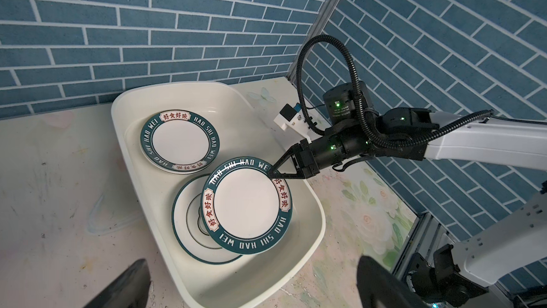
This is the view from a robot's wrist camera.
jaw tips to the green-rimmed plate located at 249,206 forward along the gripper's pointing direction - 274 millimetres
